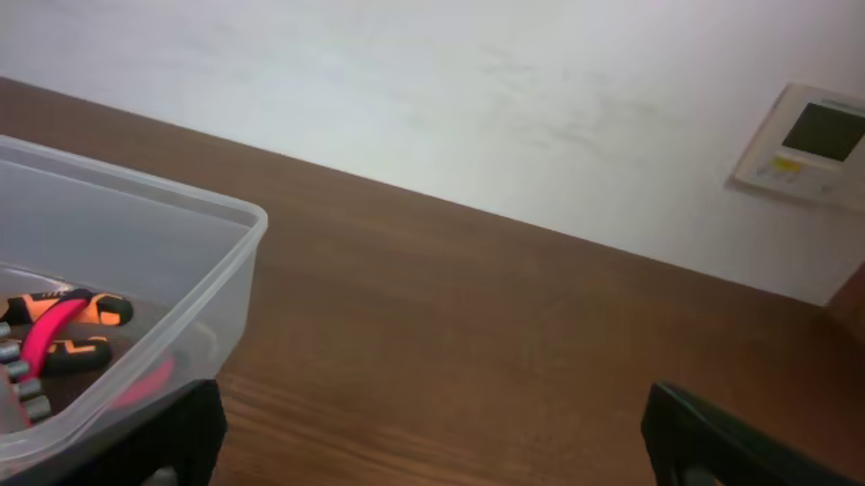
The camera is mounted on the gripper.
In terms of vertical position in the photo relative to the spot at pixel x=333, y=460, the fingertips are further up.
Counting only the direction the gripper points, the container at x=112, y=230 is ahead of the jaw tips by 201 mm.
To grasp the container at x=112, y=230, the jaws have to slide left.
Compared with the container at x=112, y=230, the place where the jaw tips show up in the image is lower.
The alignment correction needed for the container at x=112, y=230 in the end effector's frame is 218 mm left and 45 mm down.
